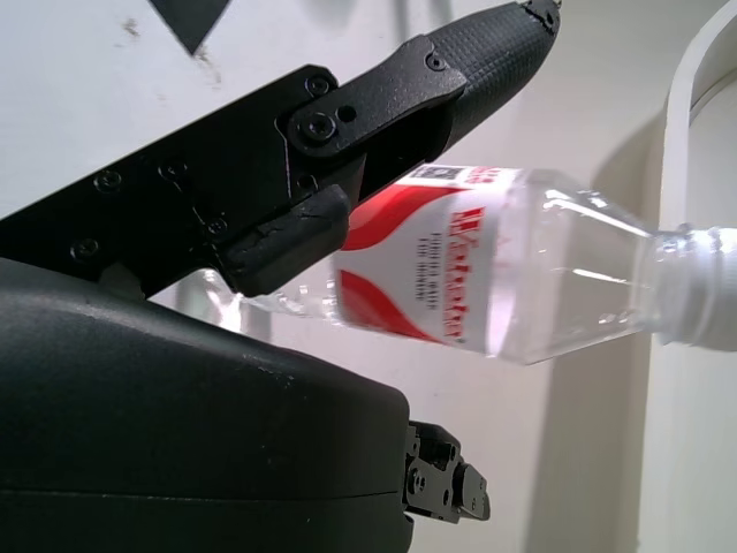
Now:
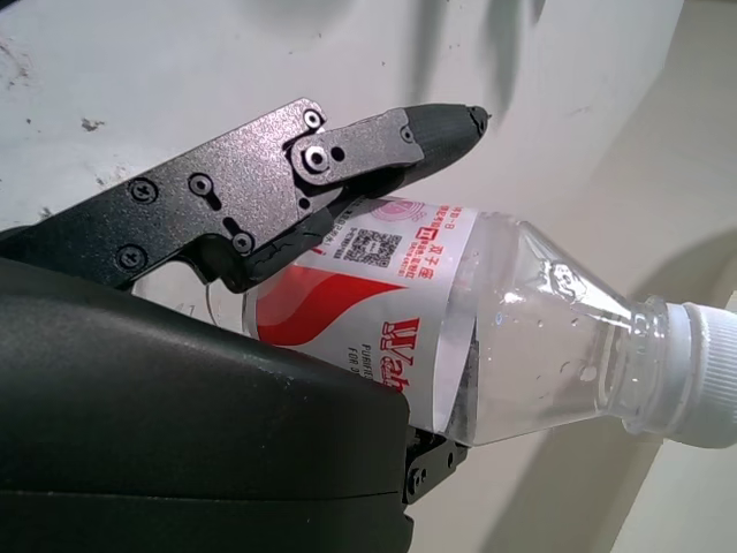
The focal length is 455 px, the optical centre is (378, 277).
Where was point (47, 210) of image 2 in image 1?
hidden
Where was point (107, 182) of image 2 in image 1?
hidden
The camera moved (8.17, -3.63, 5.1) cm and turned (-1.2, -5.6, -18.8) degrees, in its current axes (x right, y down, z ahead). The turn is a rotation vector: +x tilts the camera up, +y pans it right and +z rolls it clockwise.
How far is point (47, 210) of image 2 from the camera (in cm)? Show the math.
Same point in image 1: hidden, so can't triangulate
Depth ≈ 13.9 cm
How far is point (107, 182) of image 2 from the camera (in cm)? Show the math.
Same point in image 1: hidden, so can't triangulate
Depth ≈ 15.0 cm
